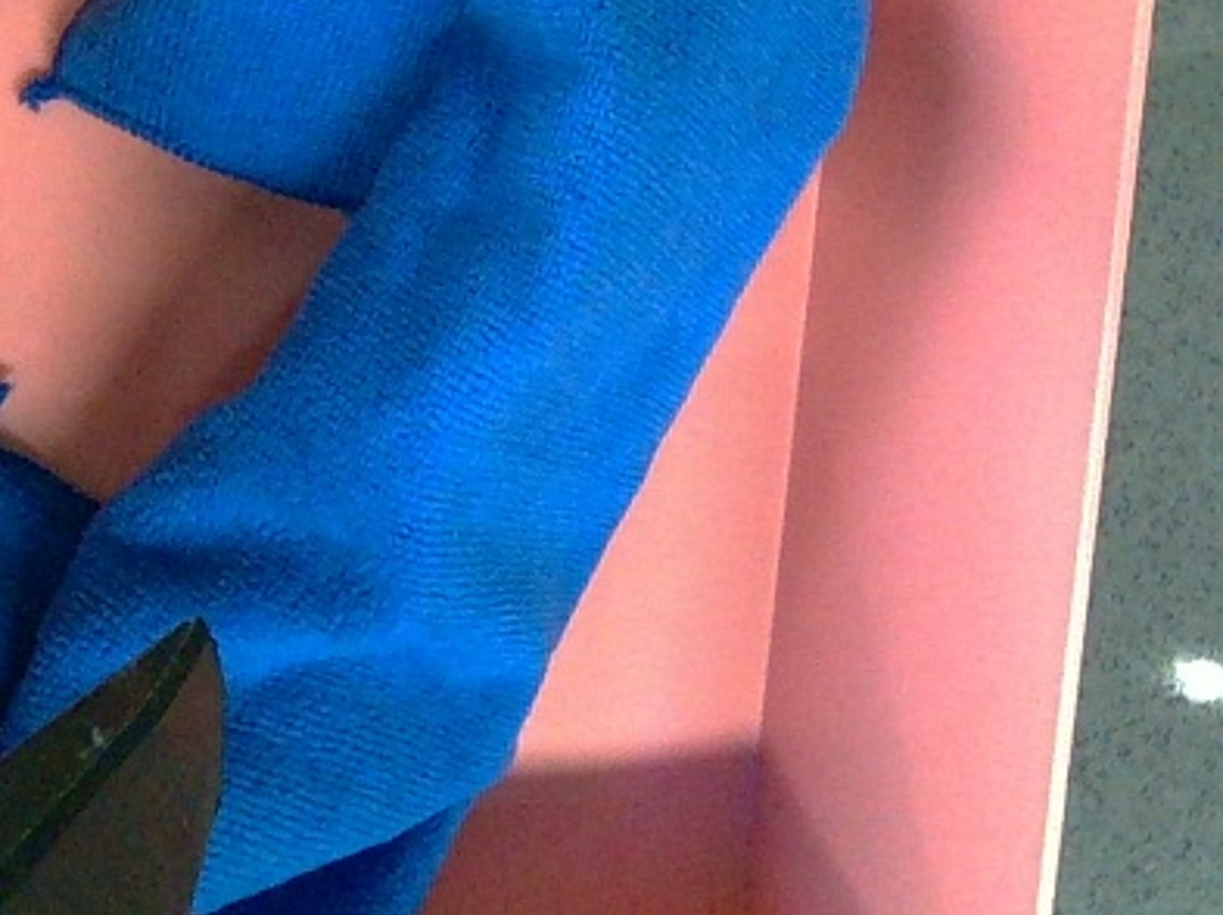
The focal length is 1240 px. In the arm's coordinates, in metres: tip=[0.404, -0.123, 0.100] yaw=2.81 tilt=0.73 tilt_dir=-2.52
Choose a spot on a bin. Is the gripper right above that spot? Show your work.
Bin: at (972, 343)
Where the gripper would land: (287, 535)
Error right in the image ~ 0.161 m
Error up in the image ~ 0.044 m
Image right, in the arm's axes = (cos(yaw), sin(yaw)) = (cos(2.81), sin(2.81)) = (-0.946, 0.326)
Image up, in the arm's axes = (-sin(yaw), cos(yaw)) = (-0.326, -0.946)
Move = error right * image right + error up * image up = 0.161 * (-0.946, 0.326) + 0.044 * (-0.326, -0.946) = (-0.167, 0.011) m
Target = tip + move = (0.404, -0.123) + (-0.167, 0.011) = (0.237, -0.112) m
Length of the move = sqrt((-0.167)**2 + 0.011**2) = 0.167 m
Lined up (within 0.02 m)? 0.167 >= 0.02, so no
